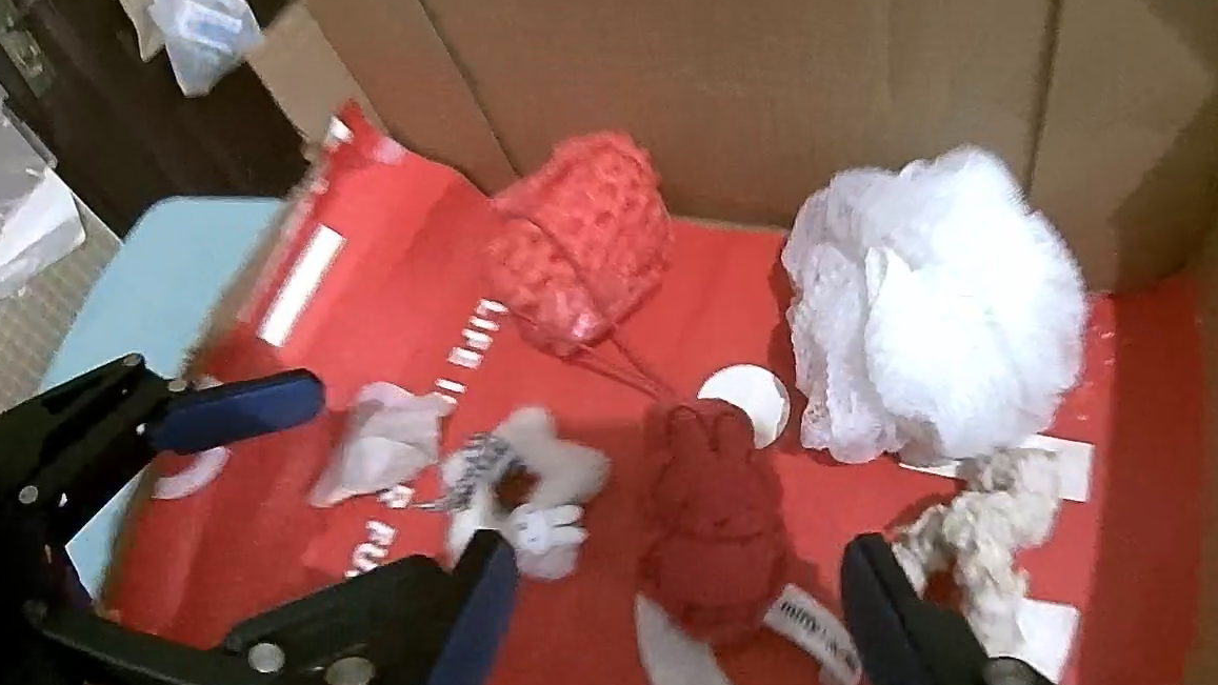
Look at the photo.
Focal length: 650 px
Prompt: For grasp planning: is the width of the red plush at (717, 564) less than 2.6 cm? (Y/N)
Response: N

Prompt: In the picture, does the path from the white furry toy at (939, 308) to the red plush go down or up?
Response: down

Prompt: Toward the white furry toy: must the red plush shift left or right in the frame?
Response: right

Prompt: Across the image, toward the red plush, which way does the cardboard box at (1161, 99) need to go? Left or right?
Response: left

